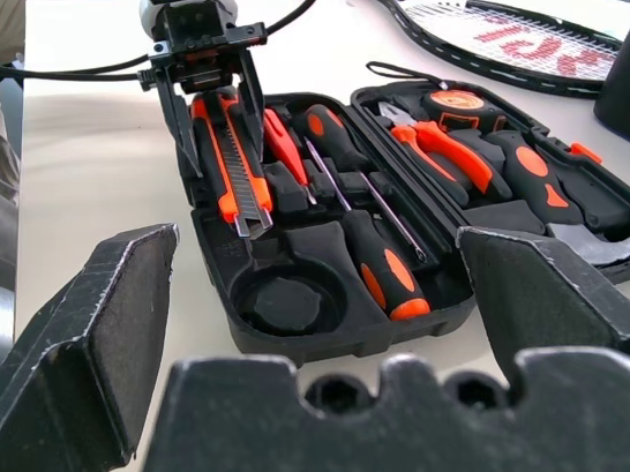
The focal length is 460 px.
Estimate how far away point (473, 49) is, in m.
0.59
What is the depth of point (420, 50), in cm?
58.8
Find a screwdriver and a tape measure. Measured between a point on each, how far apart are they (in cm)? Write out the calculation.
Screwdriver: at (392, 286), depth: about 23.4 cm
Tape measure: at (457, 110), depth: about 38.0 cm
Difference across the image: about 15.4 cm
Depth difference = 38.0 - 23.4 = 14.6 cm
Total distance = sqrt(difference across the image^2 + depth difference^2) = sqrt(15.4^2 + 14.6^2) = 21.2 cm
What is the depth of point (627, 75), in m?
0.43
